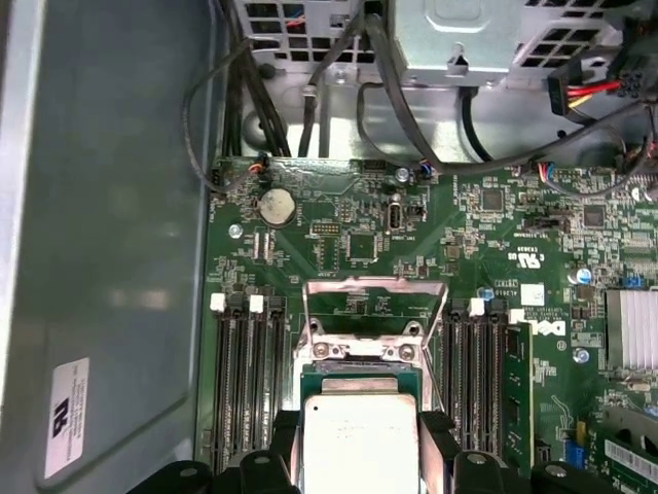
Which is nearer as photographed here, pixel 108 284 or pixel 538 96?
pixel 108 284

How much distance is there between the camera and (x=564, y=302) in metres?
0.226

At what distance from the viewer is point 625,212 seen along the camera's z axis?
230 mm

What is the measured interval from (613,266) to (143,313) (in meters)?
0.245

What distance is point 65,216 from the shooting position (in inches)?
4.33

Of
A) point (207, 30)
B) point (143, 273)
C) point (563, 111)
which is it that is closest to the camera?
point (143, 273)

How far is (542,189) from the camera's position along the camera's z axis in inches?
9.15

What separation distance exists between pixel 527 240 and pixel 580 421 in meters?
0.101

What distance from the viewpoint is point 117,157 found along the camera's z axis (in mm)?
139

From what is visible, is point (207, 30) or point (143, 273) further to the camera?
point (207, 30)

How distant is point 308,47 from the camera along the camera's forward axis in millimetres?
233

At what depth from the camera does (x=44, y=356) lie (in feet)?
0.350

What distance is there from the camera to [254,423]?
220 millimetres

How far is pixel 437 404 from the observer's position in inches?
8.68

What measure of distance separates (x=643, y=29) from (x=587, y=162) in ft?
0.339

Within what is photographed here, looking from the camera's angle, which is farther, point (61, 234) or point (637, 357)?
point (637, 357)

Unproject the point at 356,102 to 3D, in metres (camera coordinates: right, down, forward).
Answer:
(0.017, -0.094, 0.254)

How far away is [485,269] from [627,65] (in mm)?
114

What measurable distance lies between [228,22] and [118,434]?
0.710ft

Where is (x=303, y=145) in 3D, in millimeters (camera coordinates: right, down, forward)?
(-16, -66, 251)

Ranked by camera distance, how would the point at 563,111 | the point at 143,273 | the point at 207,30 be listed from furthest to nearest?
the point at 207,30 > the point at 563,111 > the point at 143,273

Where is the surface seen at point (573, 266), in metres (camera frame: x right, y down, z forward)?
(0.138, 0.008, 0.228)

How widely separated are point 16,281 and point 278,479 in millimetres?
73
